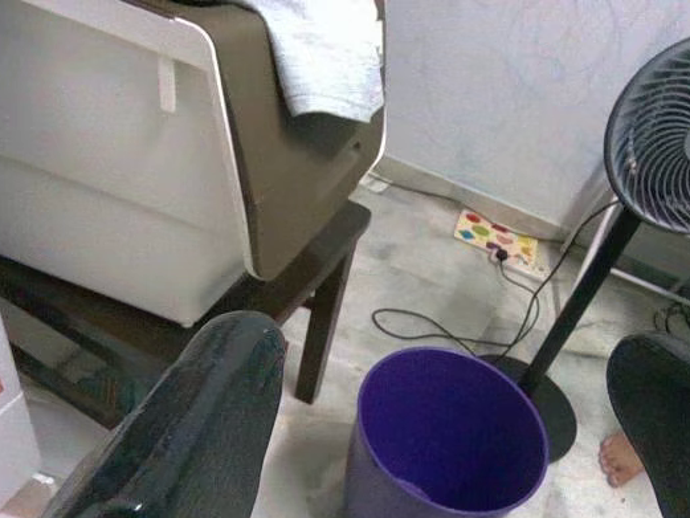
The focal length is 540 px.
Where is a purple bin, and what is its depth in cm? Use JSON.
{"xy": [448, 443], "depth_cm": 93.4}
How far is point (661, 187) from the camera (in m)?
0.767
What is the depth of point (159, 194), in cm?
42.5
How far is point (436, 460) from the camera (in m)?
0.959
